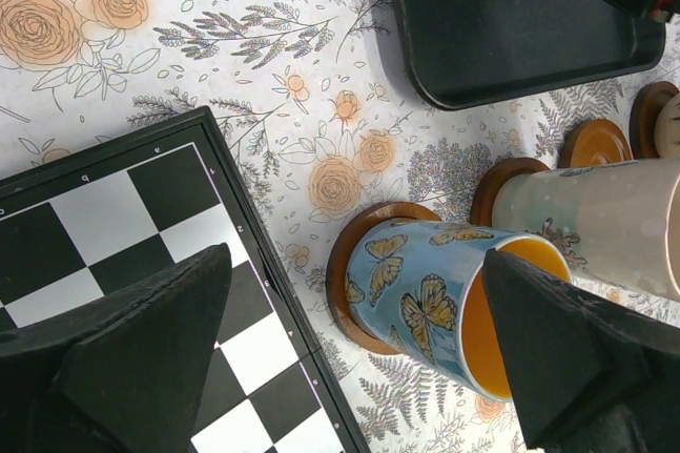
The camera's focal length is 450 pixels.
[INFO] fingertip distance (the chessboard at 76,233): 0.150 m
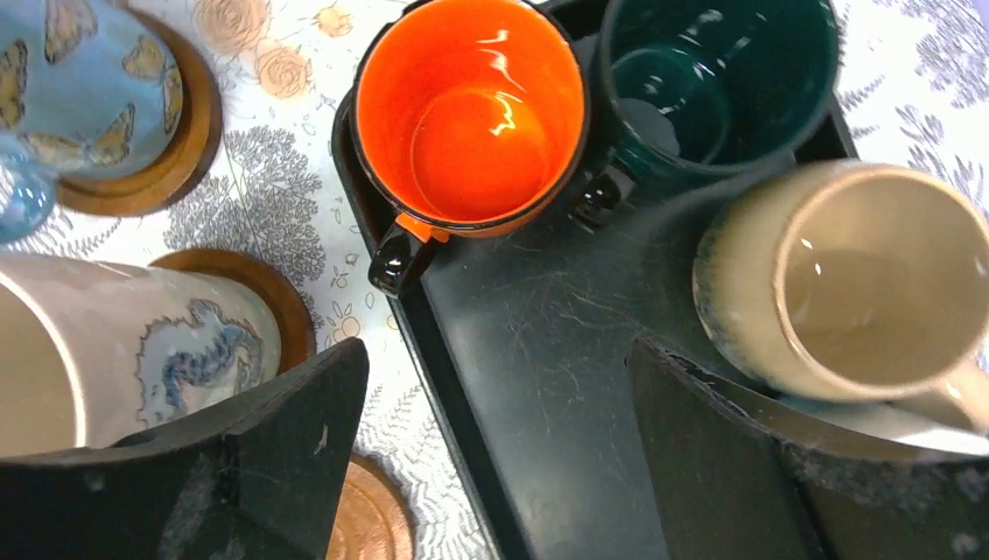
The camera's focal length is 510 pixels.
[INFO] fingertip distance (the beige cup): 0.189 m
